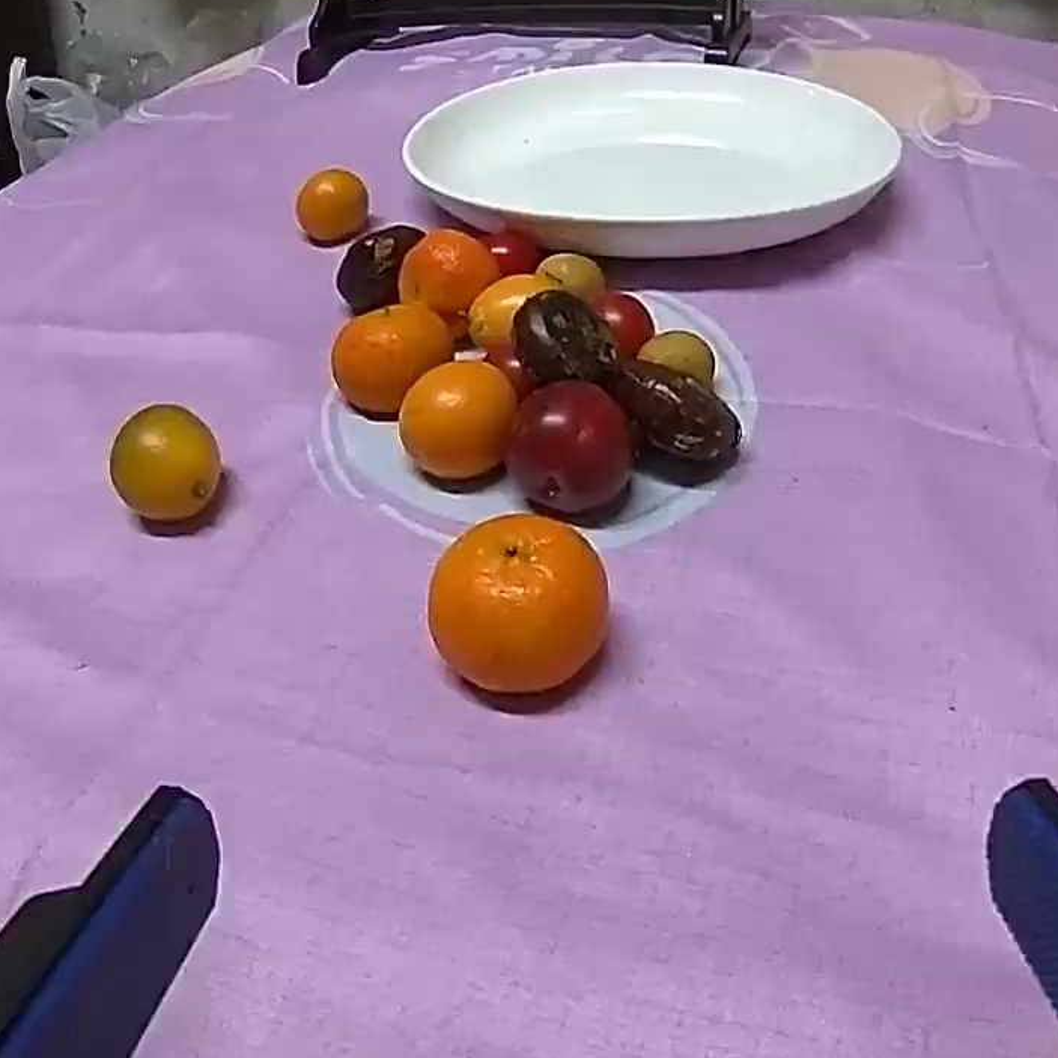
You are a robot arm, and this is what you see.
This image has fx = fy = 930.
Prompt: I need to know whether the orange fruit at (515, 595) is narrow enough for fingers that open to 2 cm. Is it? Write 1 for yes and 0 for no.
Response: 0

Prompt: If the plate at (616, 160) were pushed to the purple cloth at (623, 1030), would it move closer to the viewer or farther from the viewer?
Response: closer

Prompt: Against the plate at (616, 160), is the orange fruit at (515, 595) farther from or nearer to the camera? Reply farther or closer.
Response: closer

